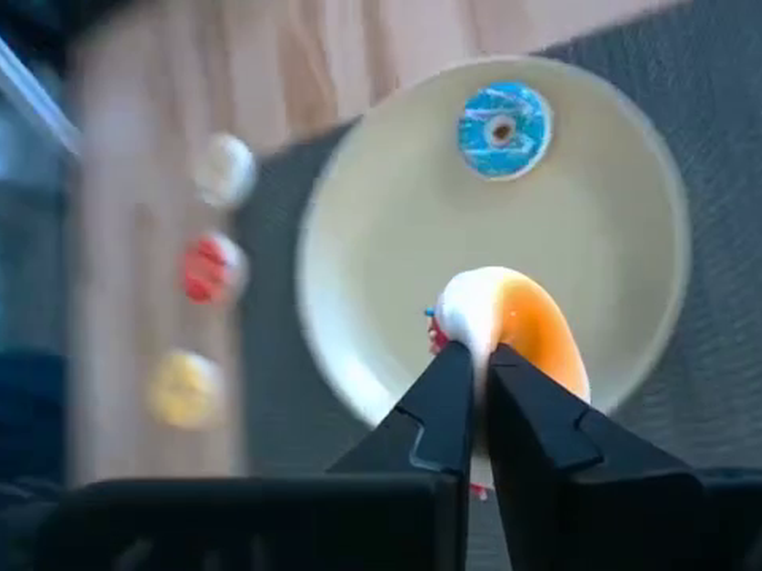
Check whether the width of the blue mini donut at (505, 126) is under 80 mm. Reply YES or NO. YES.
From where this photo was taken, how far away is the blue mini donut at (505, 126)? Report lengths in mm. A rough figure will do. Around 261 mm.
